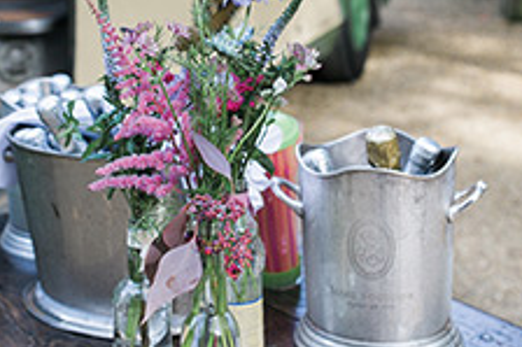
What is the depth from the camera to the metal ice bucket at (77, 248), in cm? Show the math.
Opposite edges: (66, 153), (90, 336)
True span across the line of sight ≈ 26.6 cm
Span in pixels = √((90 - 66)² + (336 - 153)²) = 185 px
Focal length ≈ 1050 px
Depth = focal length × true span / span in pixels = 1050 × 26.6 / 185 = 151.0 cm
